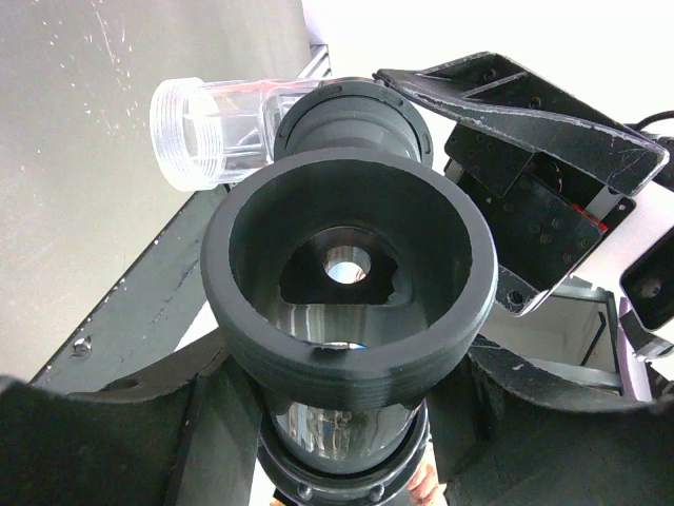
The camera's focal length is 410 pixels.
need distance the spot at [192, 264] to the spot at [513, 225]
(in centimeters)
36.9 cm
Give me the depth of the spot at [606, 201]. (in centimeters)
19.5 cm
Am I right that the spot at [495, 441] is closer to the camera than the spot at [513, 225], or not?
yep
